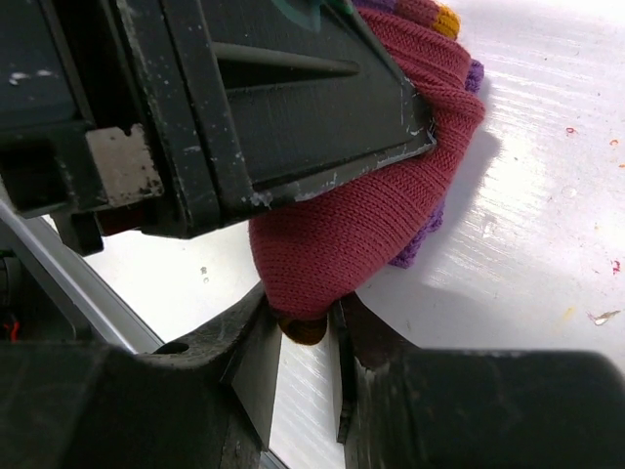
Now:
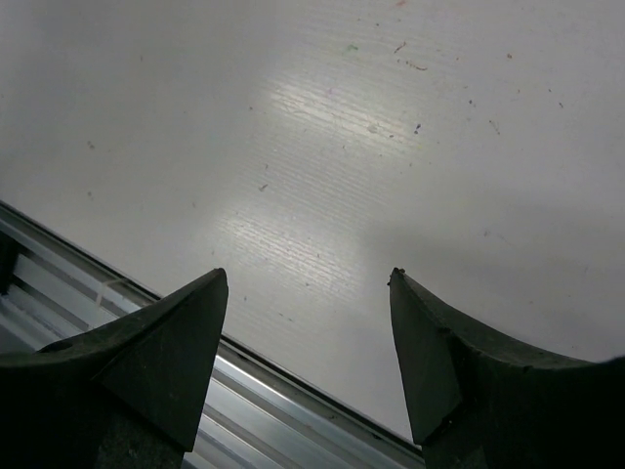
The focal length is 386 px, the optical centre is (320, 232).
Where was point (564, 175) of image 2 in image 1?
out of view
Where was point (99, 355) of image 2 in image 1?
on the gripper
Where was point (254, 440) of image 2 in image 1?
out of view
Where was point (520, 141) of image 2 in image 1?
out of view
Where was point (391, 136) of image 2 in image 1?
out of view
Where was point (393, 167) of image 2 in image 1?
out of view
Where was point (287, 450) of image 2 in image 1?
out of view
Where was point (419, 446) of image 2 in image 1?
on the gripper
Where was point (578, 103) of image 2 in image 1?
out of view
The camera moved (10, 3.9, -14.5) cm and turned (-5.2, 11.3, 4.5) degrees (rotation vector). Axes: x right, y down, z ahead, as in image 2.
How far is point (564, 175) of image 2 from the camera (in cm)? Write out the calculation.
Match in image 1: out of view, so can't triangulate
Depth ≈ 20.9 cm
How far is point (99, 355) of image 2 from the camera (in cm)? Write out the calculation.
Match in image 1: it moves with the camera, so can't triangulate
Depth ≈ 6.9 cm
